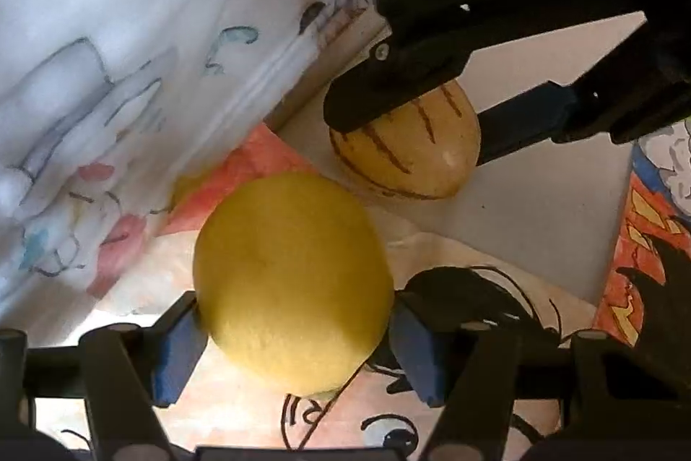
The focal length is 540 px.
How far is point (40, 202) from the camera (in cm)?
8.2
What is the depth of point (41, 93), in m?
0.071
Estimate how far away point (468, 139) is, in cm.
17.2
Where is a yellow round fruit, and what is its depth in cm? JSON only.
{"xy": [294, 286], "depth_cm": 11.9}
